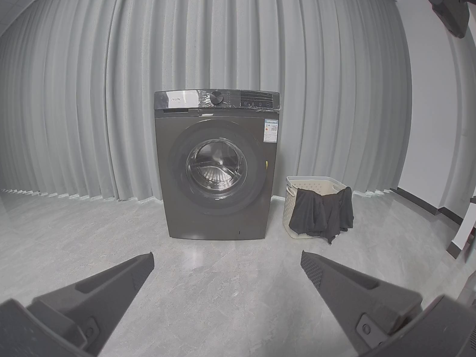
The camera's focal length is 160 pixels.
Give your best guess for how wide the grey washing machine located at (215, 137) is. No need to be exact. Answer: 60 cm.
